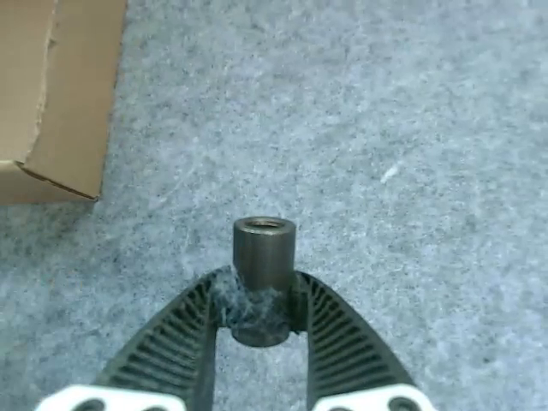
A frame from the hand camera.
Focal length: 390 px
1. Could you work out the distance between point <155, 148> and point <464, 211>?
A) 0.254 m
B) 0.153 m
B)
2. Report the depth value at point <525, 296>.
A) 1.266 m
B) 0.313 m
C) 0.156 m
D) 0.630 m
C)
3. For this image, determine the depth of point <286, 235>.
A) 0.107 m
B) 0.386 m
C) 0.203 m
A)
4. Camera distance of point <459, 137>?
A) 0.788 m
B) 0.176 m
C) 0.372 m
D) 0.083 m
B)
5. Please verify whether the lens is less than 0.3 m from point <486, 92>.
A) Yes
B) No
A)
